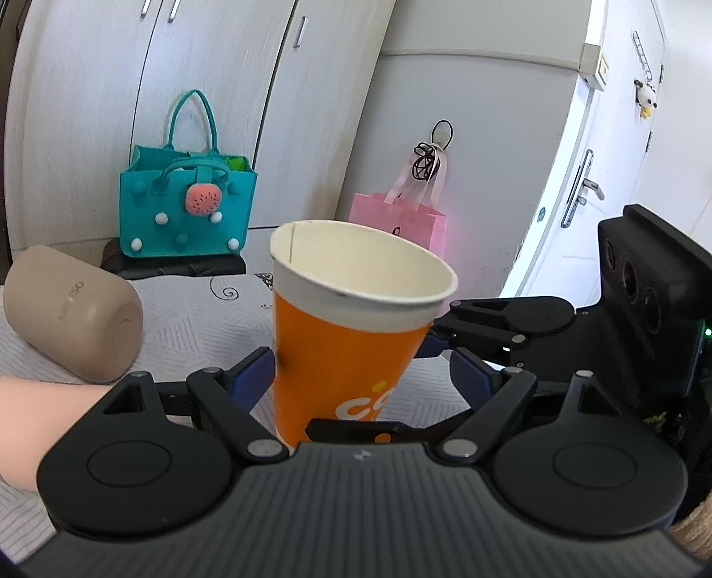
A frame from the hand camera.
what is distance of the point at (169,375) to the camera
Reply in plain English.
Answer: In this image, the depth of the point at (169,375) is roughly 203 mm.
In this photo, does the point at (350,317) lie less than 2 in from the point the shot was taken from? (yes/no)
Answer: no
